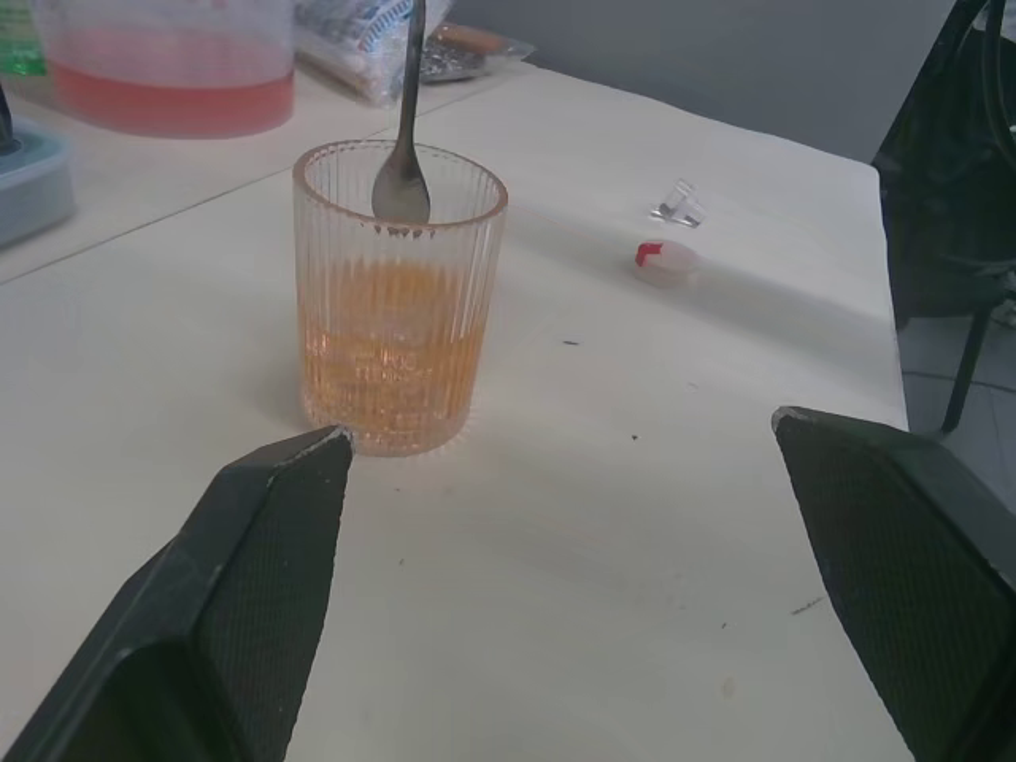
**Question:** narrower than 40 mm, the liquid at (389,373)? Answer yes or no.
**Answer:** no

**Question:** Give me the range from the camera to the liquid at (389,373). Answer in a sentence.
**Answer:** In this image, the depth of the liquid at (389,373) is roughly 211 mm.

